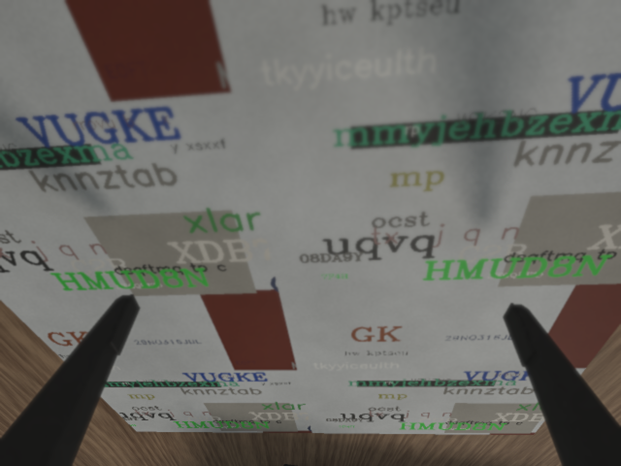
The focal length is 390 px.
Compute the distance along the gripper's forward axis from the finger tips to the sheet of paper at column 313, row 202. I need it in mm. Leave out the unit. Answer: 17
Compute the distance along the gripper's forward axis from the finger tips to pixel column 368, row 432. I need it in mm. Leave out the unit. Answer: 17
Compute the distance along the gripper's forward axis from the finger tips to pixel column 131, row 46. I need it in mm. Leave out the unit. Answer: 18
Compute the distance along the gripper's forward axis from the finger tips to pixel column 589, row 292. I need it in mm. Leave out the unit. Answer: 16
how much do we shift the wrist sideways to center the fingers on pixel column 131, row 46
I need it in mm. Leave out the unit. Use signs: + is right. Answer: -38
